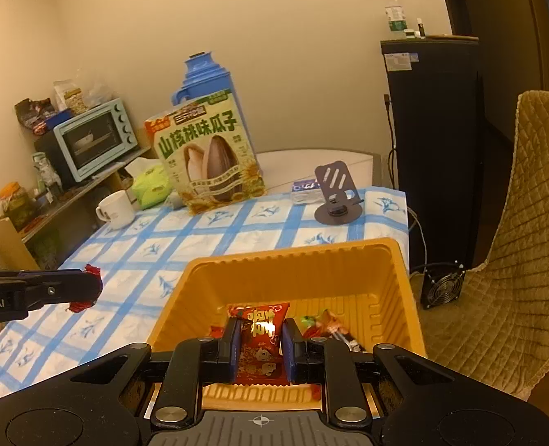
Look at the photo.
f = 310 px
What is the Euclidean distance between the orange tray located at <294, 269> and the red-and-gold snack packet located at <260, 344> (millimeters)? No need to be exact.
=> 259
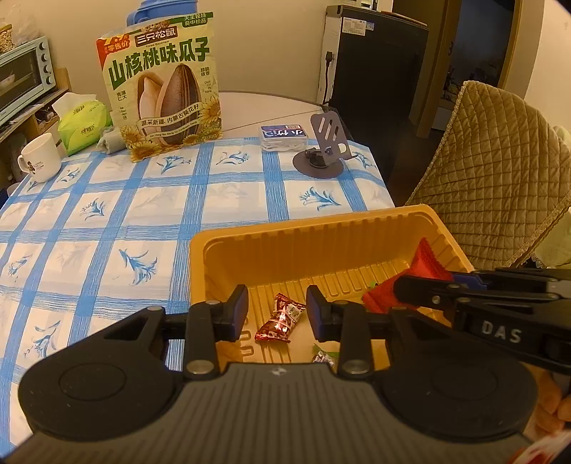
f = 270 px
What is the Euclidean distance between the quilted chair located at <500, 178> and the surface at <251, 215> (millimeters)? No need to be exact.
=> 601
